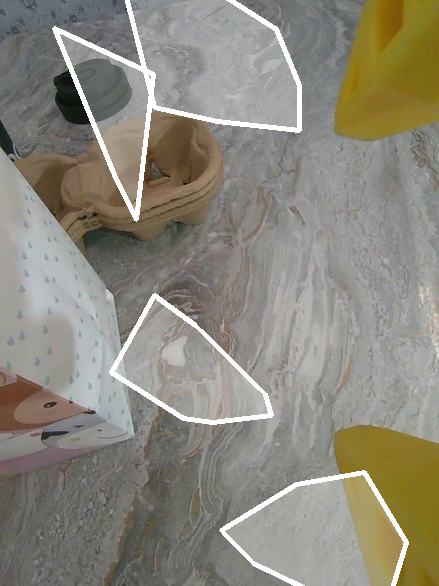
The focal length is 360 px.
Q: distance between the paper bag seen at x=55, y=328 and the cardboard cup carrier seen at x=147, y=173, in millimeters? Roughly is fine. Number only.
199
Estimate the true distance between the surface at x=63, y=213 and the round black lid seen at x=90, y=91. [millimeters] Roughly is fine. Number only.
203
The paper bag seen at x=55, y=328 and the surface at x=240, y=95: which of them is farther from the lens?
surface at x=240, y=95
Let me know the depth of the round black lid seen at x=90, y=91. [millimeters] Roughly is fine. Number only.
397
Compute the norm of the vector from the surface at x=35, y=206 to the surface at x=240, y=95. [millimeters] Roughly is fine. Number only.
301
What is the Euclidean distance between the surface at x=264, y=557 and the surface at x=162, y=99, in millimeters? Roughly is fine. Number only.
441
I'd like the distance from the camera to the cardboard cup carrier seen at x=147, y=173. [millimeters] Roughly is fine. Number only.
318
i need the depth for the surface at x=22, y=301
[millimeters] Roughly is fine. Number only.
141
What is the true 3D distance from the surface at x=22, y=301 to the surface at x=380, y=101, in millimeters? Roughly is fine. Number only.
138
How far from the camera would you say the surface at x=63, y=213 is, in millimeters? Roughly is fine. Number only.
277
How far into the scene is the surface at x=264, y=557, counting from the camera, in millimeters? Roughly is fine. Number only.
182
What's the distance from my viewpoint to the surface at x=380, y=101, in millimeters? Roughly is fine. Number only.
75
